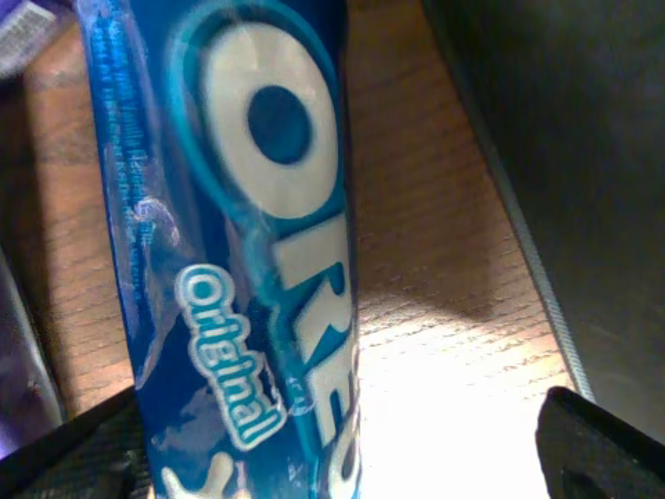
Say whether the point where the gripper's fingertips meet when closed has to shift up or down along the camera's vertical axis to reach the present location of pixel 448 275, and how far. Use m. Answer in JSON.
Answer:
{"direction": "up", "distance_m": 0.027}

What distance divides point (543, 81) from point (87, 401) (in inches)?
5.51

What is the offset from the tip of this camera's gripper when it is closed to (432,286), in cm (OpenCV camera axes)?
(2.3, -2.5, 1.8)

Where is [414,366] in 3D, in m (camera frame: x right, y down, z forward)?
(0.022, 0.031, 0.117)

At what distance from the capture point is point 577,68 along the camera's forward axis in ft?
0.34

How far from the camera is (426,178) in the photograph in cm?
10.8

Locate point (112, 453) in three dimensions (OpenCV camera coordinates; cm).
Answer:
(-3.8, 3.5, 7.8)

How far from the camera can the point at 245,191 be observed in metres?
0.07

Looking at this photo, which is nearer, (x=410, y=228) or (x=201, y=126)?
(x=201, y=126)

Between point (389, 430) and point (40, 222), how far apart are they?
10.3cm

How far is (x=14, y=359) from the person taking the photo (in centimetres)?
10.2

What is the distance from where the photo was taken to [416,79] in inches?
4.07

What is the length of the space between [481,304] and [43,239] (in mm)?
110

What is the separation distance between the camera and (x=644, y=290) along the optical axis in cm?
11.3

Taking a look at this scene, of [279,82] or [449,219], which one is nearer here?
[279,82]

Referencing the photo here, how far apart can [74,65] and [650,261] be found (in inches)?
5.78

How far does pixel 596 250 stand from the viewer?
0.362 feet

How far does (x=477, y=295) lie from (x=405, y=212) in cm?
2.9

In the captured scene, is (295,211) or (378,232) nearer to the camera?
(295,211)

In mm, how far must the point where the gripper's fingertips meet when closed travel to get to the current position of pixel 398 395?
29

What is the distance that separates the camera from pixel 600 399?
11.9cm

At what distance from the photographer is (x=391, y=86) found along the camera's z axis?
0.10 m

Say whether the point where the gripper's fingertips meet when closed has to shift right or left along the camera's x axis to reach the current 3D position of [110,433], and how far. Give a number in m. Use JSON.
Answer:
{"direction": "left", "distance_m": 0.040}

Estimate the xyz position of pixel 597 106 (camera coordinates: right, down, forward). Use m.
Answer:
(0.063, -0.034, 0.104)
